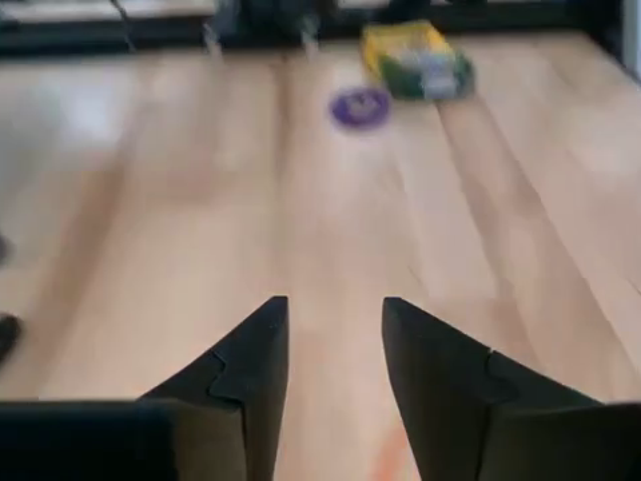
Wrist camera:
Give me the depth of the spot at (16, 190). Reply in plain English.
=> From the lens, the spot at (16, 190) is about 0.322 m away.
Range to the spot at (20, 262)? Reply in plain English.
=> From where the picture was taken, the spot at (20, 262) is about 0.270 m away.
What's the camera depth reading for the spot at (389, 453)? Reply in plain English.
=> The estimated depth of the spot at (389, 453) from the camera is 0.191 m.
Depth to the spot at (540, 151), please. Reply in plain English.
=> Seen from the camera, the spot at (540, 151) lies at a depth of 0.345 m.
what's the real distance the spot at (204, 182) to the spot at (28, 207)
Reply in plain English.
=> Straight-line distance, the spot at (204, 182) to the spot at (28, 207): 0.130 m.
